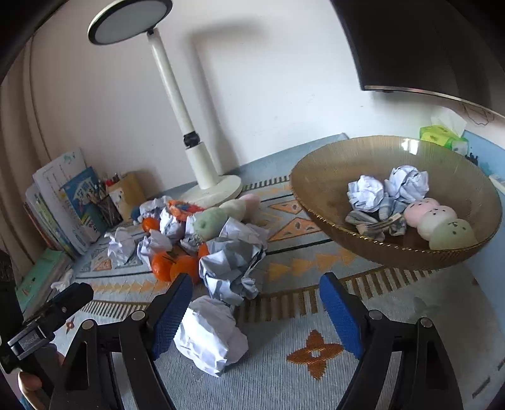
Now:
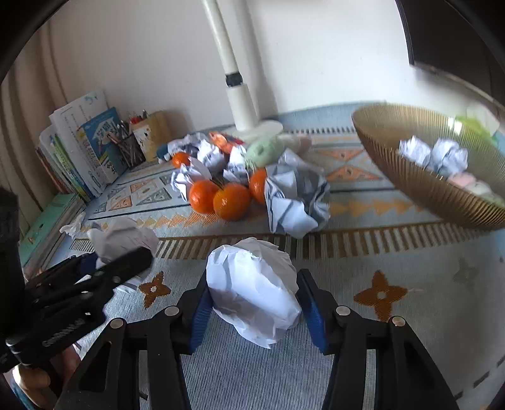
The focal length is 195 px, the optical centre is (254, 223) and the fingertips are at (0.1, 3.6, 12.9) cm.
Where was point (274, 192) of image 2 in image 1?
[205, 272]
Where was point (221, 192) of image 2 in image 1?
[174, 265]
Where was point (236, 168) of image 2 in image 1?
[192, 236]
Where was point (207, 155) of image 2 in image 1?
[166, 225]
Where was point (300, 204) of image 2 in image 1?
[226, 282]
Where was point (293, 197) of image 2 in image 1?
[225, 273]
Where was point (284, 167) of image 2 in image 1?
[220, 243]
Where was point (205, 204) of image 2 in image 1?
[165, 274]
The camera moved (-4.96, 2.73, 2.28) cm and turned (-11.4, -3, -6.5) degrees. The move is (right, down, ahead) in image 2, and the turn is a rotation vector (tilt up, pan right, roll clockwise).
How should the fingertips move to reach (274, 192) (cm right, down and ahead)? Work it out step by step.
Match in image 1: (205, 272)
Lens distortion: small
With the camera's turn undone = (205, 272) rotated by (11.4, 3, 6.5) degrees = (214, 227)
Disparity in x = 214 - 274 = -60 px
Pixels from centre = 214 - 254 = -40 px
Depth = (focal length * move right - pixels from centre * move ahead) / disparity = (195 * (-4.96) - (-40) * 2.28) / (-60) = (-967.2 - (-91.2)) / (-60) = -876 / (-60) = 14.6 cm
Right of the camera = (x - centre x) * depth / focal length = (274 - 254) * 14.6 / 195 = 1.5 cm
Down from the camera = (y - centre y) * depth / focal length = (192 - 223) * 14.6 / 195 = -2.3 cm
Offset = (right, down, depth) - fingertips = (1.5, -2.3, 14.6) - (0.1, 3.6, 12.9) = (1.4, -5.9, 1.7) cm
Between the fingers? no
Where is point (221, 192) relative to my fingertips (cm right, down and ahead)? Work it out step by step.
Match in image 1: (174, 265)
Lens distortion: too large to triangulate
Depth ~ 19.2 cm
Right of the camera ~ -3.4 cm
Down from the camera ~ -3.1 cm
Offset = (right, down, depth) - fingertips = (-3.4, -3.1, 19.2) - (0.1, 3.6, 12.9) = (-3.5, -6.7, 6.3) cm
Between the fingers? no
